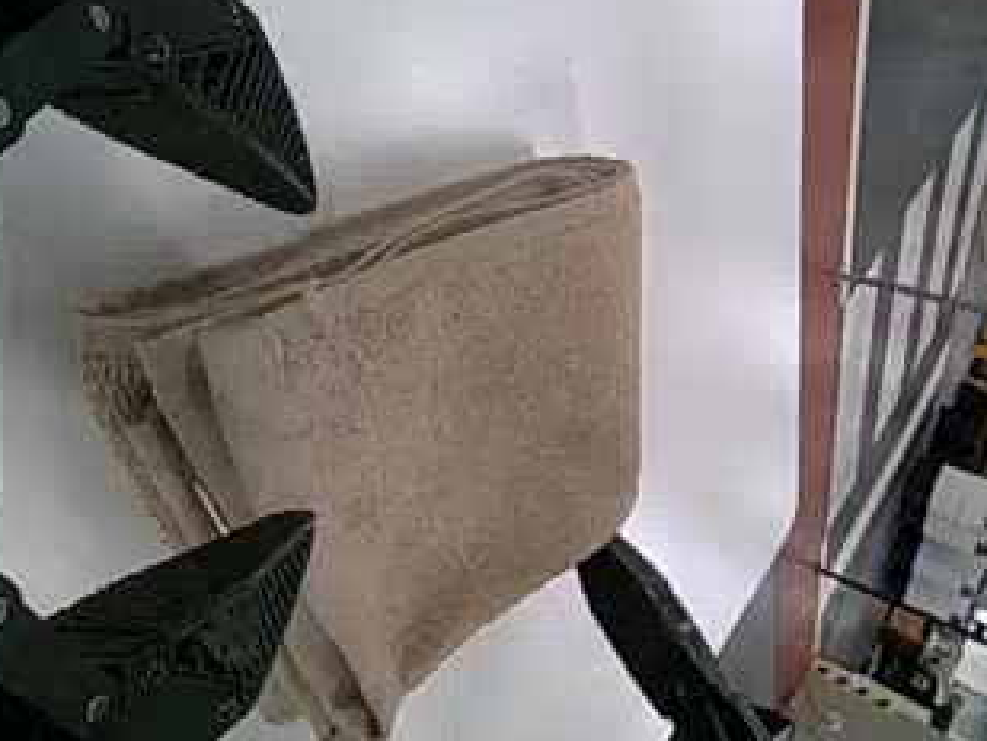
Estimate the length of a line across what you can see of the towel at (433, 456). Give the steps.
True span ≈ 18.5 cm
Edge pixels: (173, 543), (637, 389)
Span in pixels = √((637 − 173)² + (543 − 389)²) = 489 px
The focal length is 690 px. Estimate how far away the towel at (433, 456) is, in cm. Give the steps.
Depth = focal length × true span / span in pixels = 690 × 18.5 / 489 = 26.1 cm
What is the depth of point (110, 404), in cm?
17.4
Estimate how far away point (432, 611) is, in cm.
25.6
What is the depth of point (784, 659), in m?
4.959
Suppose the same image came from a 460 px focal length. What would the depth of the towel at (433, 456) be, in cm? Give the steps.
Depth = focal length × true span / span in pixels = 460 × 18.5 / 489 = 17.4 cm
